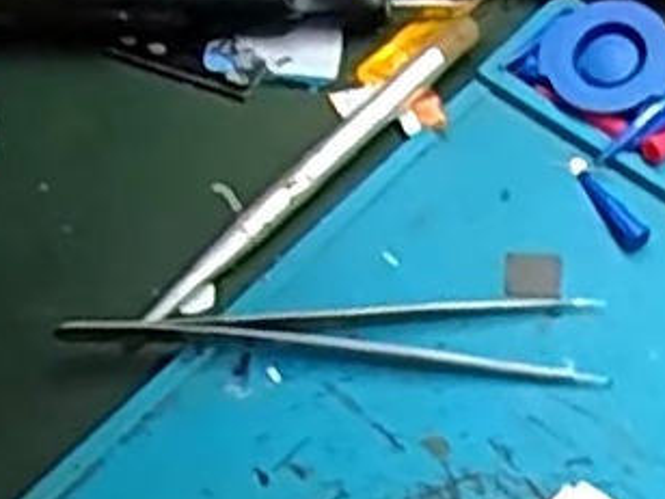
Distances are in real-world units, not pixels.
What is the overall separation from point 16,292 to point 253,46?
9.6 centimetres

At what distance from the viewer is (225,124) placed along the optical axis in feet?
1.283

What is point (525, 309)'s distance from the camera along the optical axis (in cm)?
34.7

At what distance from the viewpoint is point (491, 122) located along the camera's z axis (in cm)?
38.1

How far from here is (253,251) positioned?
1.194ft

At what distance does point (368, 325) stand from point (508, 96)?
0.271 feet

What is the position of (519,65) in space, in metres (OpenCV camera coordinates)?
(0.052, -0.051, 0.385)

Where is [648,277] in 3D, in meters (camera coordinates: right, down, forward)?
(0.081, 0.007, 0.352)

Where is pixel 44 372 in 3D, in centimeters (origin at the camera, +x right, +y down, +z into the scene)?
(-7.0, 3.0, 35.1)

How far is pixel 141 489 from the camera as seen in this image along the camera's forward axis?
329 mm

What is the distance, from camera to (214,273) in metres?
0.362

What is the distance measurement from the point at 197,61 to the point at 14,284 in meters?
0.084

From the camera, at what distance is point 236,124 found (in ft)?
1.279

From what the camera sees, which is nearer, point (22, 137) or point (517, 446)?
point (517, 446)

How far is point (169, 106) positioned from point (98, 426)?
101 mm

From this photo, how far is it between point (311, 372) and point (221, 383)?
22 millimetres

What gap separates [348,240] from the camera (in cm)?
36.2

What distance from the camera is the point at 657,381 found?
0.335 meters

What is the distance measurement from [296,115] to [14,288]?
3.47 inches
